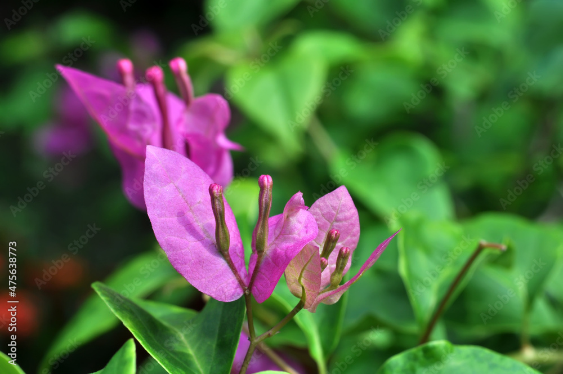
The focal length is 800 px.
What is the longest dimension of the flower bud at (162, 104) in cm?
-> 1.8cm.
What would a ruler say the flower stem at (455, 284) is, lengthwise?
Options: 0.7cm | 2.8cm | 1.4cm | 0.4cm
-> 2.8cm
